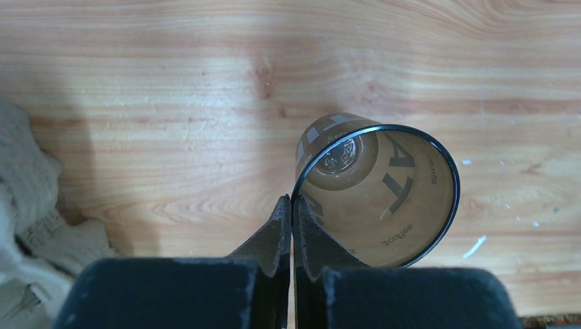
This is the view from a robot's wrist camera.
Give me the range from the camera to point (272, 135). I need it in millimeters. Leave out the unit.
258

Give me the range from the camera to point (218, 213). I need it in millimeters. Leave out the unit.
278

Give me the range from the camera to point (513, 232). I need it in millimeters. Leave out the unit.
326

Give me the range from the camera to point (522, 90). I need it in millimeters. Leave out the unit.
268

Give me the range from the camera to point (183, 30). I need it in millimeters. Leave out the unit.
221

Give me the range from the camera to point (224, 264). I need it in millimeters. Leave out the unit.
34

